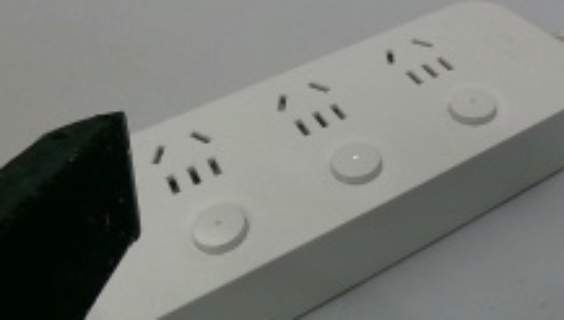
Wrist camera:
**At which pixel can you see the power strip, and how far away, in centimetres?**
[341, 173], 15.6cm

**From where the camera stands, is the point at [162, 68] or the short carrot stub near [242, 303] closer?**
Not found.

